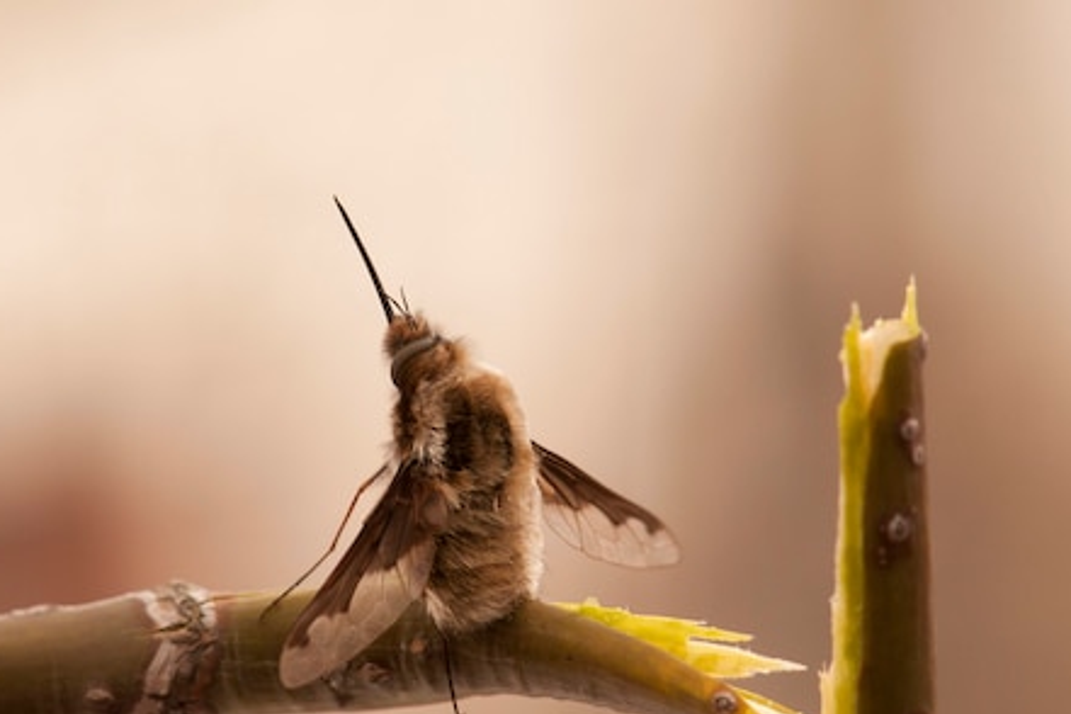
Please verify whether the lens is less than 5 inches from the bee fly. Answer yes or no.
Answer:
Yes
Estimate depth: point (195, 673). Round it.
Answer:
Approx. 3 inches
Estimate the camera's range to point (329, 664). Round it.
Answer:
Approx. 3 inches
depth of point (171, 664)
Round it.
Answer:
Approx. 3 inches
